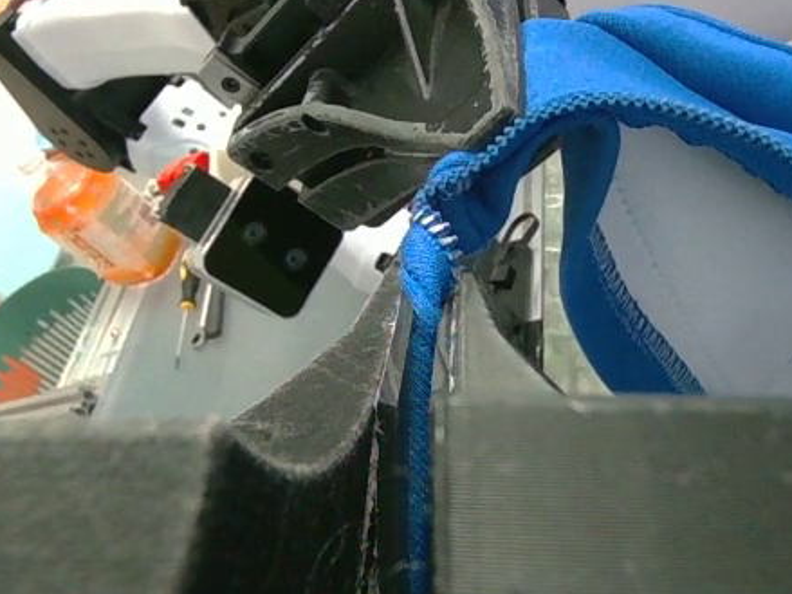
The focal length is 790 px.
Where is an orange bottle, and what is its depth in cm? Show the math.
Location: (92, 212)
Opposite edges: (42, 173), (166, 272)
Apparent span = √((166 - 42)² + (272 - 173)²) = 159 px
Actual span ≈ 17.4 cm
Depth = focal length × actual span / apparent span = 790 × 17.4 / 159 = 86.5 cm
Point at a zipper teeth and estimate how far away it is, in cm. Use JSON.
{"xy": [442, 188], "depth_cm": 14.3}
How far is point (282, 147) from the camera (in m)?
0.23
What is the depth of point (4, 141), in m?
2.62
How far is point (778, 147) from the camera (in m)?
0.15
